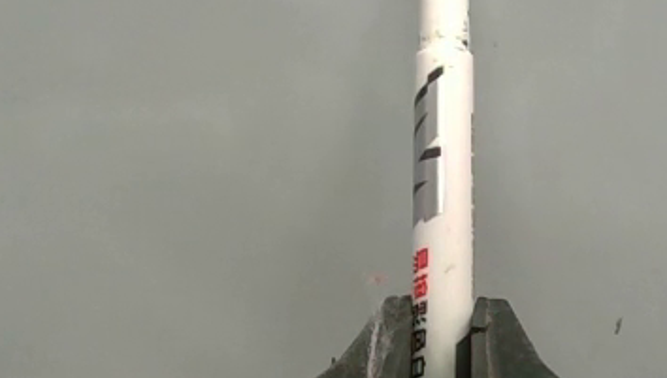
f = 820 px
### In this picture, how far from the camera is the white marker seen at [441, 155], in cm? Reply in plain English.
Relative to the camera, the white marker seen at [441, 155] sits at a depth of 13.4 centimetres.

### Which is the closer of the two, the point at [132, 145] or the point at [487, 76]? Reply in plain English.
Measured from the camera, the closer of the point at [132, 145] and the point at [487, 76] is the point at [487, 76].

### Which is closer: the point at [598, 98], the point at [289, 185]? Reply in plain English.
Between the point at [598, 98] and the point at [289, 185], the one more in the foreground is the point at [598, 98].

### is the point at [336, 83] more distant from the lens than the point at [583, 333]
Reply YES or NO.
NO.

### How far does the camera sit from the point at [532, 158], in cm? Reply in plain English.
The point at [532, 158] appears at a camera distance of 18.0 centimetres.

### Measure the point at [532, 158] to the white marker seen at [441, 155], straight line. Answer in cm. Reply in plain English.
Taking depth into account, the point at [532, 158] and the white marker seen at [441, 155] are 5.3 centimetres apart.

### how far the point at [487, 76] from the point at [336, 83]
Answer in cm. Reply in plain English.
The vector from the point at [487, 76] to the point at [336, 83] has a length of 3.3 centimetres.

